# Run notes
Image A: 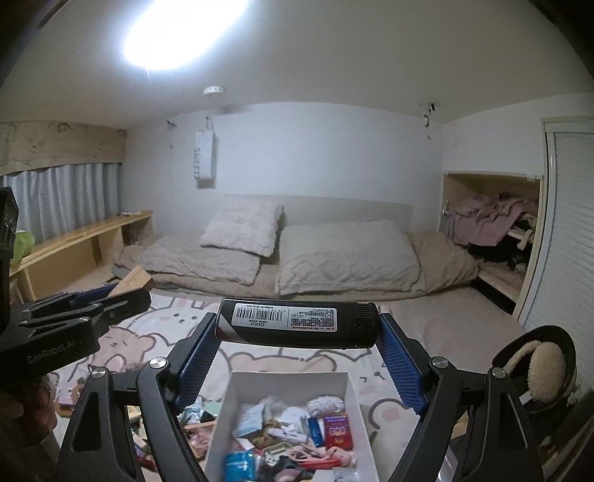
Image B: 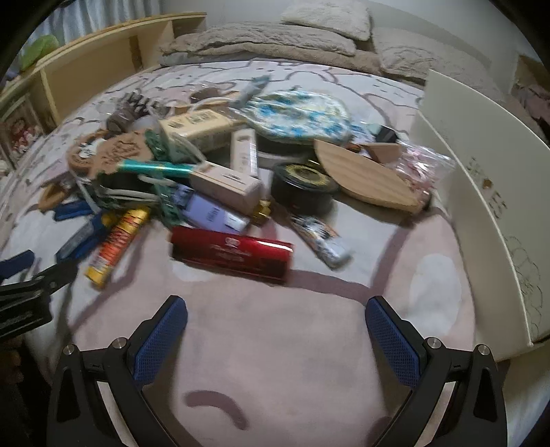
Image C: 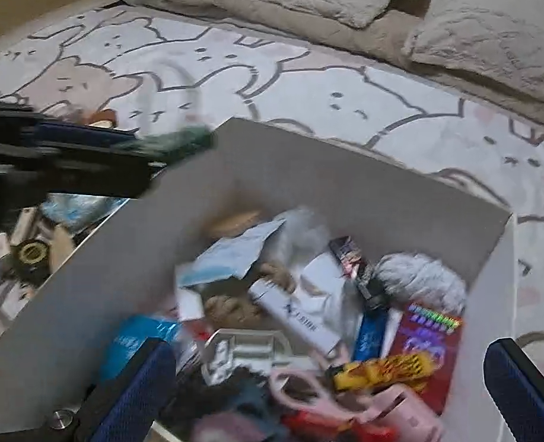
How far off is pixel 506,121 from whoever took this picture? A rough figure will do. Close to 57 cm.
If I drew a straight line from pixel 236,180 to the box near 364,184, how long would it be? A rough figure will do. About 13 cm.
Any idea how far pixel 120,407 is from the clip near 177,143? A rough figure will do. ~10 cm
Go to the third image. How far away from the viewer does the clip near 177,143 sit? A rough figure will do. It's about 14 cm away.
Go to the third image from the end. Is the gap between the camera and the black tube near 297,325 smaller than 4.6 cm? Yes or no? no
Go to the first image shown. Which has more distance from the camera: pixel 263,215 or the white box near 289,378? Pixel 263,215 is further away.
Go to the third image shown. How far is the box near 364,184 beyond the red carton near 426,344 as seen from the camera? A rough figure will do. by 4 cm
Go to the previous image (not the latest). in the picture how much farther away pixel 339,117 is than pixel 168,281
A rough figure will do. 6 cm farther.
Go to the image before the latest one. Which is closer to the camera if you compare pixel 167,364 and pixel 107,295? Should be pixel 167,364.
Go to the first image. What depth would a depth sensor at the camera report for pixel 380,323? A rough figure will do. That's 10 cm.
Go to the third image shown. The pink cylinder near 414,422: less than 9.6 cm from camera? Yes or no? no
